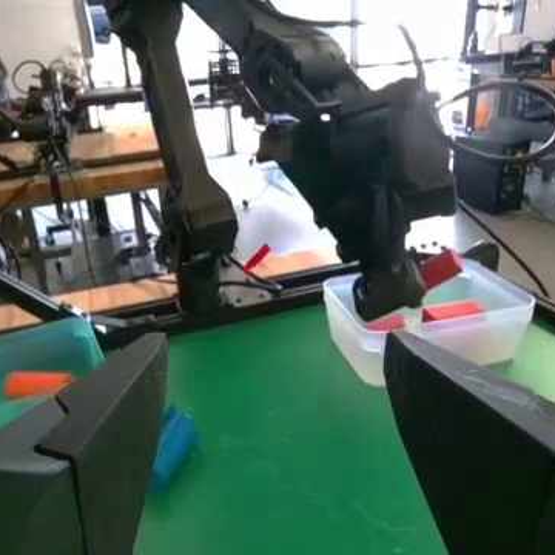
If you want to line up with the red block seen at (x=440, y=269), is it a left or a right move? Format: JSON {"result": "right"}
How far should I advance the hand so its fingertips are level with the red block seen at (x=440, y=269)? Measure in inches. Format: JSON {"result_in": 13.5}
